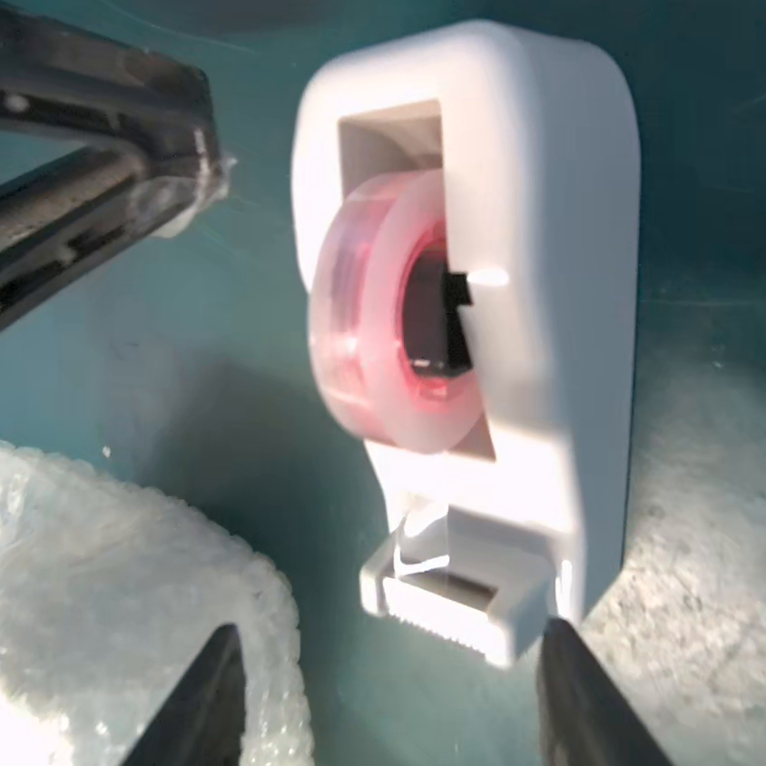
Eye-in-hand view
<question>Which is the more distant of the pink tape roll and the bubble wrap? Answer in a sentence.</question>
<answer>The bubble wrap is more distant.</answer>
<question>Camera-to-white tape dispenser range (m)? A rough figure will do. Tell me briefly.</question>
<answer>Approximately 0.10 meters.</answer>
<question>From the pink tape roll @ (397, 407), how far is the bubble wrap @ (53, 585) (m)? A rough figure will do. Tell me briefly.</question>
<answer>~0.15 meters</answer>
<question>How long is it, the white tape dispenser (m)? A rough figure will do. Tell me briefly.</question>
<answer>Somewhere around 0.11 meters.</answer>
